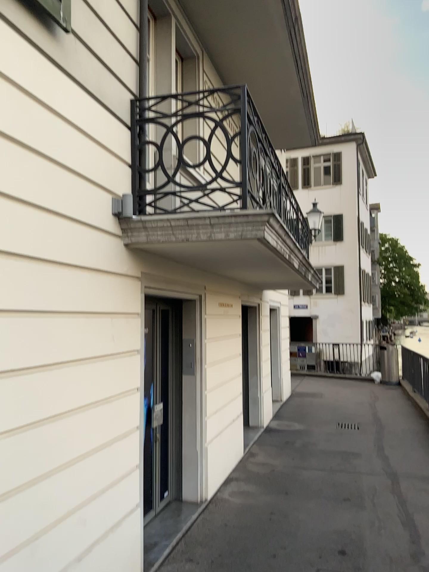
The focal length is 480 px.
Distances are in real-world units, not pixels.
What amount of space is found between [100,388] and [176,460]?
7.33ft

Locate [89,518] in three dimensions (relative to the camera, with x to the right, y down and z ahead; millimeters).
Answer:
(-740, 1374, 2799)

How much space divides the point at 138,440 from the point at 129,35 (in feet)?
9.64

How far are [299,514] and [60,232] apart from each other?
3648 millimetres

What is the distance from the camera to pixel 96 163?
302cm

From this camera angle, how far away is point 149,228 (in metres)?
3.21

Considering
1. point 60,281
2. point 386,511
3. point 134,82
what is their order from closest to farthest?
point 60,281, point 134,82, point 386,511

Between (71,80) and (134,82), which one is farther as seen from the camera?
(134,82)

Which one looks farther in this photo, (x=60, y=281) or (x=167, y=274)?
(x=167, y=274)

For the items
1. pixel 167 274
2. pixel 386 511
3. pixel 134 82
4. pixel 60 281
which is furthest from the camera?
pixel 386 511

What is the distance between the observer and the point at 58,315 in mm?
2570

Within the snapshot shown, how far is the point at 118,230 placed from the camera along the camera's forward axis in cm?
327

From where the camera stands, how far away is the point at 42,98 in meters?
2.48

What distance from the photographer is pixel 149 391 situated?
4.74 metres

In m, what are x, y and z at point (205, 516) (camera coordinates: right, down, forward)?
(-0.09, 2.21, 4.55)

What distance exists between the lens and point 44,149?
2484mm

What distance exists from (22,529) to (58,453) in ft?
1.30

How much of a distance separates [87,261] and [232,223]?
3.13ft

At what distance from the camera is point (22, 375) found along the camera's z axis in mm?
2277

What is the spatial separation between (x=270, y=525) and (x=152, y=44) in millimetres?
4668

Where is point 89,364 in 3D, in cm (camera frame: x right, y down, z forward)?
(-76, 48, 288)

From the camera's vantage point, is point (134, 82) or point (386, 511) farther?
point (386, 511)

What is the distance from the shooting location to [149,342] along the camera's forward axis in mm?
4785
